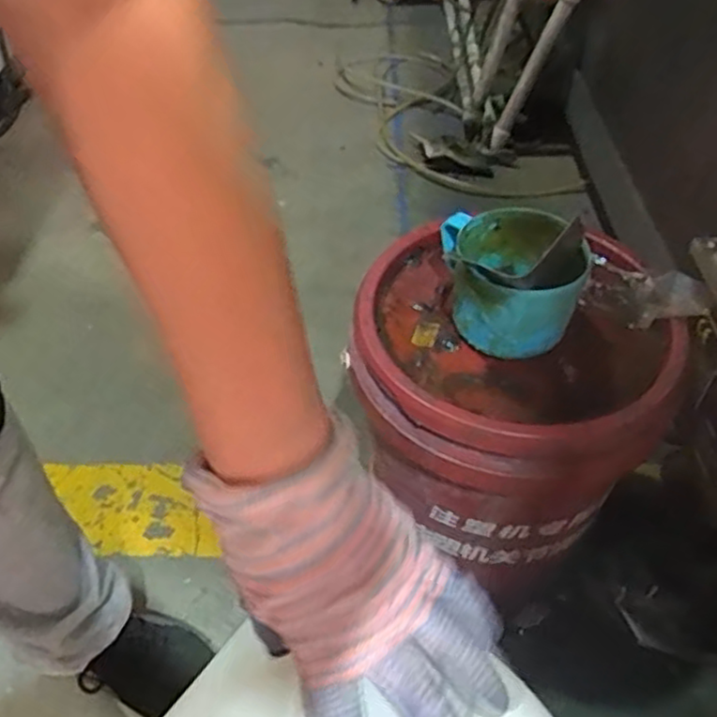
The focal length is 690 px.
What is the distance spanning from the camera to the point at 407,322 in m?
0.64

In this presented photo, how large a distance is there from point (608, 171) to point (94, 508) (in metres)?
0.98

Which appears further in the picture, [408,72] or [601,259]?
[408,72]

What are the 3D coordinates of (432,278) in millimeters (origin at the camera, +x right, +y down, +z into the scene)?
(74, -80, 690)

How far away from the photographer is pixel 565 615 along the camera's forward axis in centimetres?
83.3

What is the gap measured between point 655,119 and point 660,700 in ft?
3.12

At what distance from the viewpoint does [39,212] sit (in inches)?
53.18

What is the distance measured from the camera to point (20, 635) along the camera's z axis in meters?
0.65

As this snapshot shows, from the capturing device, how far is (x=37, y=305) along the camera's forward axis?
1.18m

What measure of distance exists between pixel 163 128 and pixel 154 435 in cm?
80.3

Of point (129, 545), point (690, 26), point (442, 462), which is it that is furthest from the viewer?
point (690, 26)

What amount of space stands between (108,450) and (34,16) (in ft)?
2.73

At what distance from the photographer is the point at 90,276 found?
3.945 feet

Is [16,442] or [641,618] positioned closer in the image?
[16,442]

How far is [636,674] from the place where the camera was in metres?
0.79

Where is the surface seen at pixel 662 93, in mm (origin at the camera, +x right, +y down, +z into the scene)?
(529, -462, 1204)

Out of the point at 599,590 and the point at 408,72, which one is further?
the point at 408,72

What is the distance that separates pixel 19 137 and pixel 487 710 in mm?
1539

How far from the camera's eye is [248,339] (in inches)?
11.08

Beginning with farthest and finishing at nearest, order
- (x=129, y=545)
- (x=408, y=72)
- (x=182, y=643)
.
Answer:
(x=408, y=72) → (x=129, y=545) → (x=182, y=643)

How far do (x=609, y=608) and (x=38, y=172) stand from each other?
1.32 meters

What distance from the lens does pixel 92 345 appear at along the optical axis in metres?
1.10

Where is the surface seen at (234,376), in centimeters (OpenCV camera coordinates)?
(-5.0, 0.7, 28.0)
